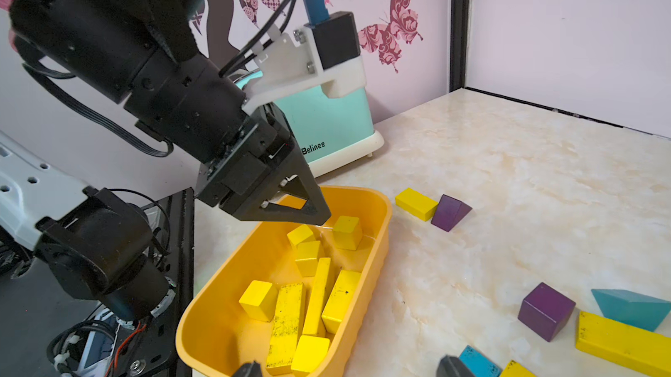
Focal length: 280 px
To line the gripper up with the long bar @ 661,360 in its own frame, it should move 23 centimetres to the right and 9 centimetres down.
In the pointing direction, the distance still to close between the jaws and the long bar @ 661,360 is 8 centimetres.
